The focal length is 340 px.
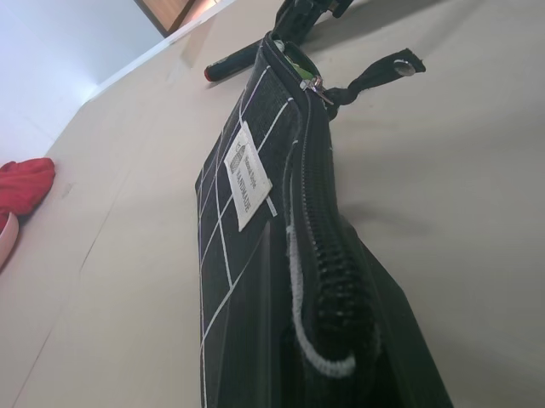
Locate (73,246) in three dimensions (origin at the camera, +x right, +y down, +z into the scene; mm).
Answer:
(-196, 45, 330)

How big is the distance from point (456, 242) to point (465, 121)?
6.8cm

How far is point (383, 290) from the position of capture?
2.62 inches

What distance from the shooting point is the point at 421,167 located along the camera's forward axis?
0.528 feet

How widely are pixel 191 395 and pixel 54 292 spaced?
0.681 feet

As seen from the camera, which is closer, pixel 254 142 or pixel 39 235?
pixel 254 142

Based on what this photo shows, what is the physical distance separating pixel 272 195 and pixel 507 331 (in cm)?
8.8

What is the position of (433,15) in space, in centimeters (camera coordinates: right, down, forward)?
(11.1, -12.8, 23.1)

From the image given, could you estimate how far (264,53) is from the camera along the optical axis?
16.6 cm

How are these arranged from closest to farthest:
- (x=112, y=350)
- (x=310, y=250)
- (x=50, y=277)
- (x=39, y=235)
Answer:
(x=310, y=250) < (x=112, y=350) < (x=50, y=277) < (x=39, y=235)

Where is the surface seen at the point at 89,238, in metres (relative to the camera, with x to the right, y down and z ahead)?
(-0.175, 0.036, 0.320)

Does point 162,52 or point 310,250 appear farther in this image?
point 162,52

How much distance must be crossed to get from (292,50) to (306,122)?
0.247 ft

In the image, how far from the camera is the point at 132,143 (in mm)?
421

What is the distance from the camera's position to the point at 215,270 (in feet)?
0.50

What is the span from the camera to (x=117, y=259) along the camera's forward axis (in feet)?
0.88

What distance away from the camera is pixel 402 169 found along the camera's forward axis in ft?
0.55

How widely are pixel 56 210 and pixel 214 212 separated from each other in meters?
0.36

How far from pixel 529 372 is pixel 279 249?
0.289ft

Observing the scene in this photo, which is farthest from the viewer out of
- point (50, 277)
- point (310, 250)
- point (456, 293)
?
point (50, 277)

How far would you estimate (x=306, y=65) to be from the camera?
15.0 centimetres

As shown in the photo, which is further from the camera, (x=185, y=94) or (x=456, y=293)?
(x=185, y=94)

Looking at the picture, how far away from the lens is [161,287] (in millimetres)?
214
